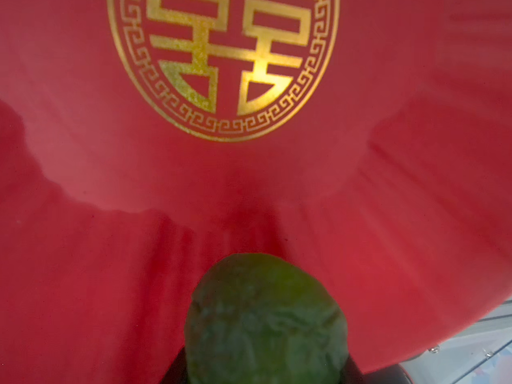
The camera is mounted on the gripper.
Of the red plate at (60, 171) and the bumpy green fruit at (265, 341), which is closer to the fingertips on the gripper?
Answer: The bumpy green fruit
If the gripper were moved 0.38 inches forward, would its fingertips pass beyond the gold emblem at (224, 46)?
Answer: Nope
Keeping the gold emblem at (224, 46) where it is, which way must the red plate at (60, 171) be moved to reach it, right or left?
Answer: Right
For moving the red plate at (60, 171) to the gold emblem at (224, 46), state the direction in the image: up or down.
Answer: Up
